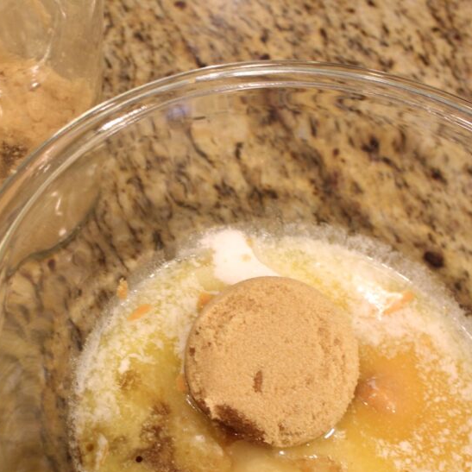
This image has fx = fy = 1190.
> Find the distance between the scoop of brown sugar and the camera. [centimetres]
49.3 centimeters, roughly.
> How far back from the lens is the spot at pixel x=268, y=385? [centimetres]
Approximately 48.9 centimeters.
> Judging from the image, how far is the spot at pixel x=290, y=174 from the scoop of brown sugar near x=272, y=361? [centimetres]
Roughly 11.3 centimeters in a straight line.
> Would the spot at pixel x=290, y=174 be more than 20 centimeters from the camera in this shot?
Yes
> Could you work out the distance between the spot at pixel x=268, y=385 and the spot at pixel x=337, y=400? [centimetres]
approx 2.9 centimeters
